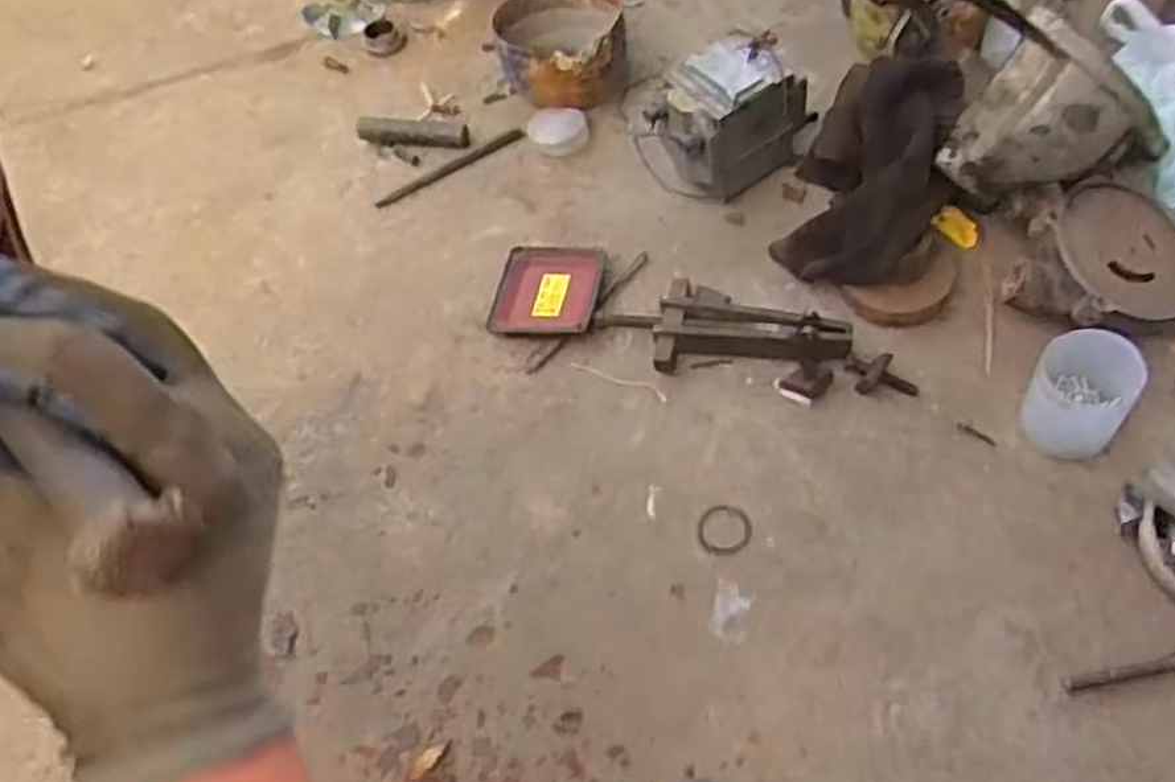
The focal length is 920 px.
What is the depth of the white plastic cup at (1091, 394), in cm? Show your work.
Edge pixels: (1111, 331), (1047, 456)
Actual size ≈ 13.9 cm
Size in the image = √((1111 − 1047)² + (456 − 331)²) = 140 px
Depth = focal length × actual size / size in the image = 920 × 13.9 / 140 = 91.3 cm
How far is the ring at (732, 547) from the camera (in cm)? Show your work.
Edge pixels: (695, 530), (753, 530)
Actual size ≈ 5.7 cm
Size in the image = 753 − 695 = 58 px
Depth = focal length × actual size / size in the image = 920 × 5.7 / 58 = 90.4 cm
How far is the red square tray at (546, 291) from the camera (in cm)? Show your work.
Edge pixels: (495, 292), (600, 291)
Actual size ≈ 12.0 cm
Size in the image = √((600 − 495)² + (292 − 291)²) = 105 px
Depth = focal length × actual size / size in the image = 920 × 12.0 / 105 = 105.1 cm
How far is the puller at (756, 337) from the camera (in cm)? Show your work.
Edge pixels: (597, 315), (919, 394)
Actual size ≈ 35.2 cm
Size in the image = √((919 − 597)² + (394 − 315)²) = 332 px
Depth = focal length × actual size / size in the image = 920 × 35.2 / 332 = 97.5 cm
